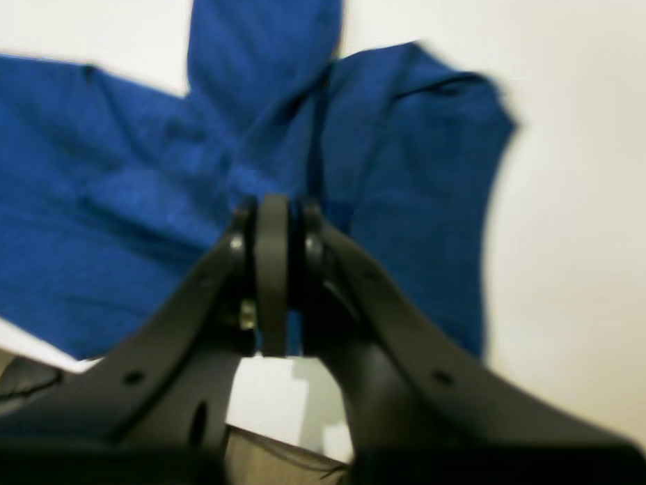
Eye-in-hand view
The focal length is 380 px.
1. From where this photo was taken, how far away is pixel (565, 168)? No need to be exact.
Roughly 225 mm.
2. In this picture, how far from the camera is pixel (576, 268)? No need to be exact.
Roughly 215 mm.
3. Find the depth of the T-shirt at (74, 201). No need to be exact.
Roughly 274 mm.
